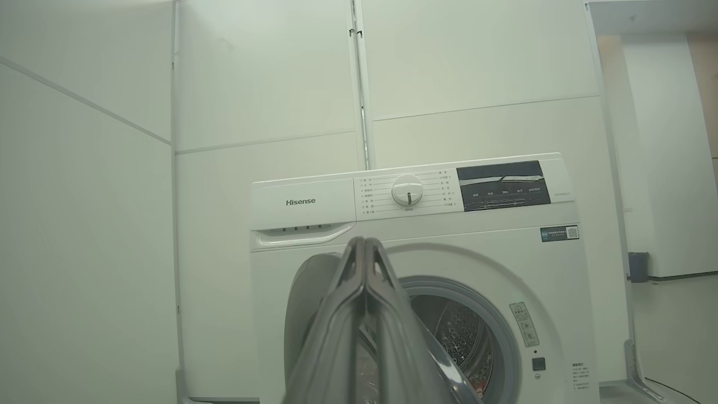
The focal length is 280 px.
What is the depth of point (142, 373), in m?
0.810
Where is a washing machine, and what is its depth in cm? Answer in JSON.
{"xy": [472, 220], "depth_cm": 41.9}
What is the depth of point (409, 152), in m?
0.957
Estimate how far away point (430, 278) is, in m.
0.443
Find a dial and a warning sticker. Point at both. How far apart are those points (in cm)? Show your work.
Dial: at (407, 188), depth ~ 42.9 cm
Warning sticker: at (522, 316), depth ~ 43.0 cm
Difference across the image ~ 27.4 cm
Depth difference = 43.0 - 42.9 = 0.1 cm
Total distance = sqrt(difference across the image**2 + depth difference**2) = sqrt(27.4**2 + 0.1**2) = 27.4 cm
